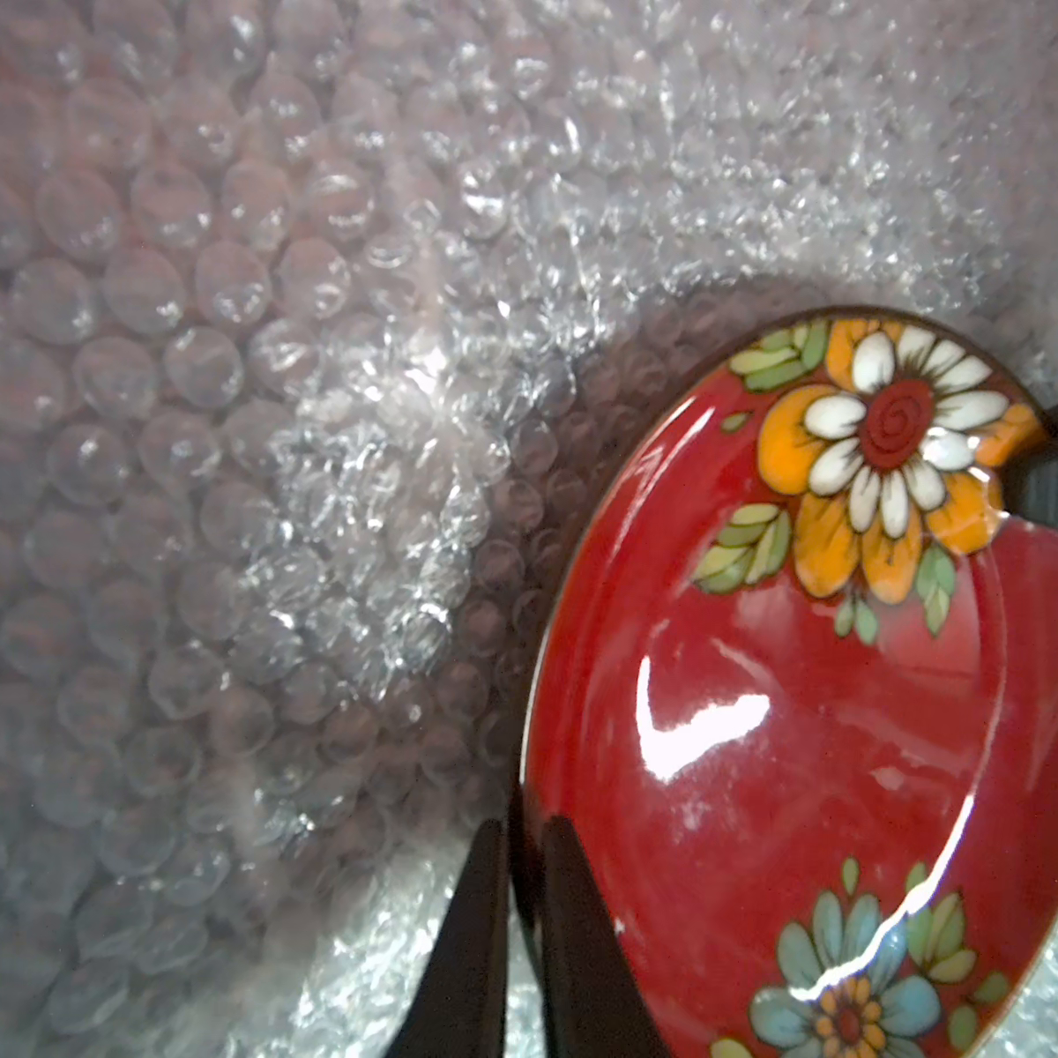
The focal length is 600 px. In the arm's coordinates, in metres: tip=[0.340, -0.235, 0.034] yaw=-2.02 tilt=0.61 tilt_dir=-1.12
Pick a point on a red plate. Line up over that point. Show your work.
Red plate: at (816, 733)
Going straight down, the gripper lands at: (523, 849)
Error right in the image ~ 0.074 m
Error up in the image ~ 0.005 m
Image right, in the arm's axes = (cos(yaw), sin(yaw)) = (cos(-2.02), sin(-2.02)) = (-0.434, -0.901)
Image up, in the arm's axes = (-sin(yaw), cos(yaw)) = (0.901, -0.434)
Move = error right * image right + error up * image up = 0.074 * (-0.434, -0.901) + 0.005 * (0.901, -0.434) = (-0.028, -0.069) m
New position = tip + move = (0.340, -0.235) + (-0.028, -0.069) = (0.312, -0.304) m
Distance to move = sqrt((-0.028)**2 + (-0.069)**2) = 0.074 m
Already lined up (within 0.02 m)? 0.074 >= 0.02, so no
